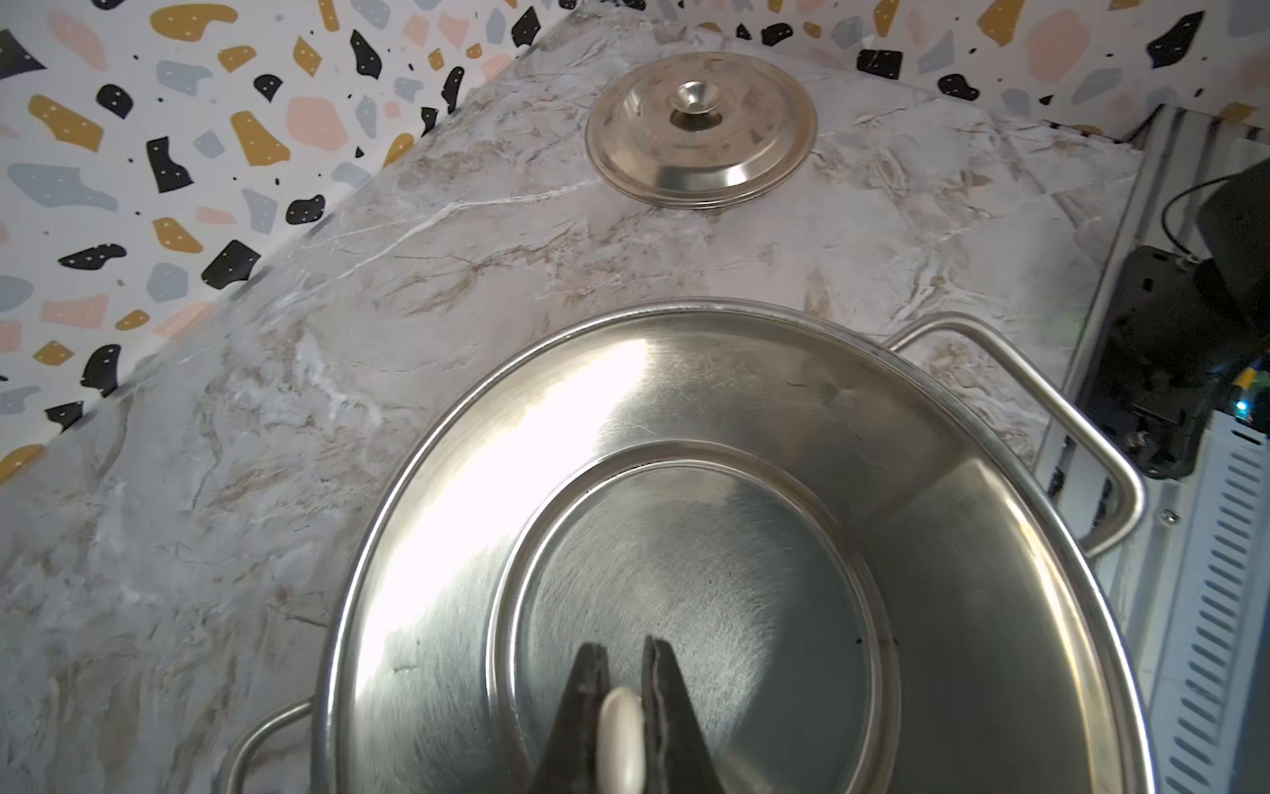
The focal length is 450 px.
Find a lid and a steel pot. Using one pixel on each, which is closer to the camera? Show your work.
Lid: pixel (703, 128), depth ≈ 49.3 cm
Steel pot: pixel (708, 475), depth ≈ 33.8 cm
Compare the depths: 33.8 < 49.3
Answer: steel pot
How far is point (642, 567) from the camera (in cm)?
31.7
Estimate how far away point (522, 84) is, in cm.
58.7
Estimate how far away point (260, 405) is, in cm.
40.5
